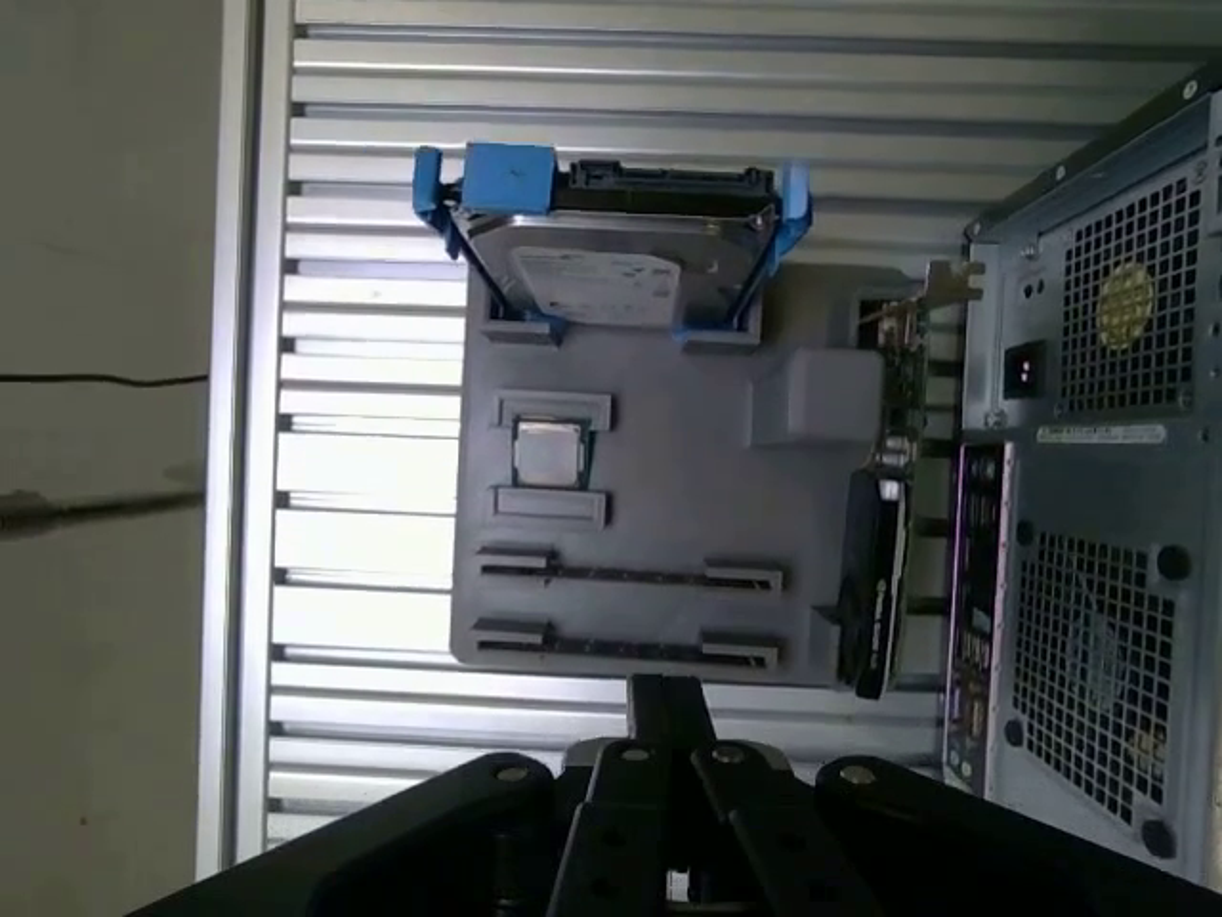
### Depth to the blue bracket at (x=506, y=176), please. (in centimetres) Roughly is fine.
Close to 22cm.

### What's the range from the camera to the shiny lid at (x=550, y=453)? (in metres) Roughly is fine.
It's 0.36m away.

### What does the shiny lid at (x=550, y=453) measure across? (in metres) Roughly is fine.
About 0.04m, judging by the image.

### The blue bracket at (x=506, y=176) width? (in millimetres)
Something like 26mm.

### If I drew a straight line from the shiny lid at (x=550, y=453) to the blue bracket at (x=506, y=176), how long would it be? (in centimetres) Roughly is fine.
The distance is about 16cm.

